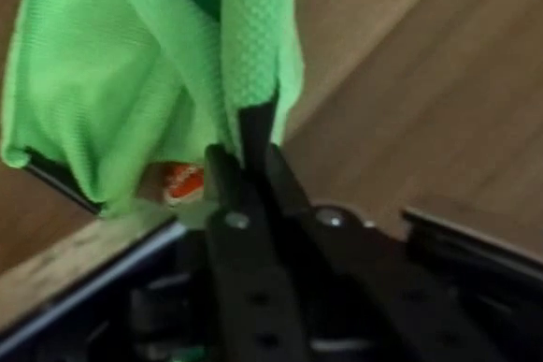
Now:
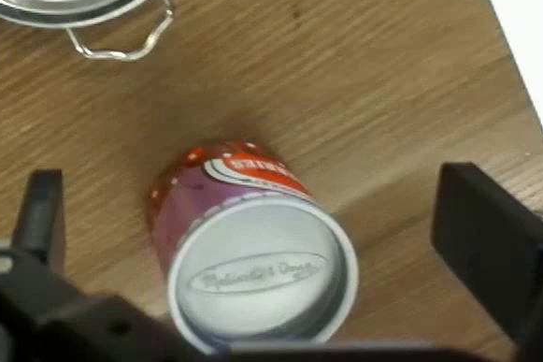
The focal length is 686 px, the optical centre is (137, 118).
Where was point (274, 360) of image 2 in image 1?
on the gripper
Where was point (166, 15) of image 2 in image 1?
out of view
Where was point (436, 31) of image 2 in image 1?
out of view
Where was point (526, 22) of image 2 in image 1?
out of view
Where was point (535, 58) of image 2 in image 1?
out of view
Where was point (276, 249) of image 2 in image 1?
out of view
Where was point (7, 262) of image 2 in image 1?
on the gripper
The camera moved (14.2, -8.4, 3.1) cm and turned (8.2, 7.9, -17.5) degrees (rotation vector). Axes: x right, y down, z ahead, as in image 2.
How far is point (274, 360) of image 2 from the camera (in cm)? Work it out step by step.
In image 1: it moves with the camera, so can't triangulate
Depth by eye ~ 9.6 cm
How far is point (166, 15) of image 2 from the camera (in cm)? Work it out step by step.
In image 1: out of view, so can't triangulate
Depth by eye ~ 25.6 cm
